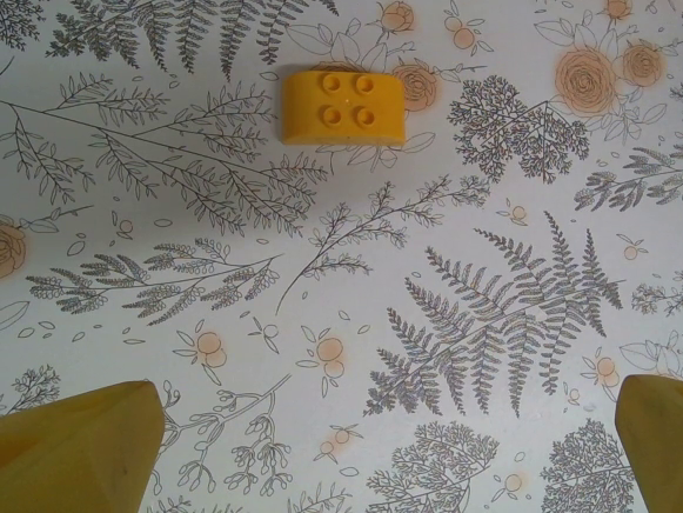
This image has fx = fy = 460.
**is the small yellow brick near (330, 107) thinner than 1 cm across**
no

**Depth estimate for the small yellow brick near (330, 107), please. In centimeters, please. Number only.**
21.6

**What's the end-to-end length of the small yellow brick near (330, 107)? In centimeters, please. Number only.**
6.0

